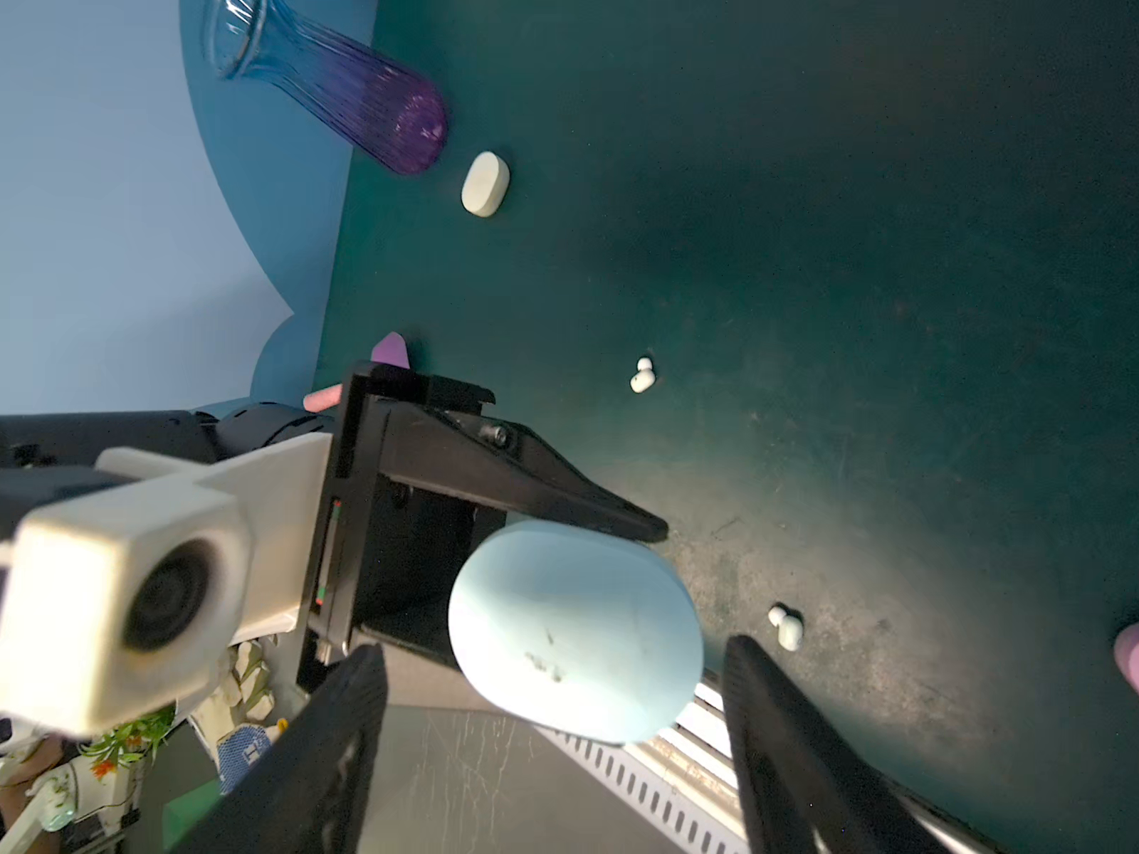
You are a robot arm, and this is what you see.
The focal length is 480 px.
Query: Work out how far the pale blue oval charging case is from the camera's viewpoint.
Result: roughly 10.8 cm
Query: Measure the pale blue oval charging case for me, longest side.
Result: roughly 6.0 cm
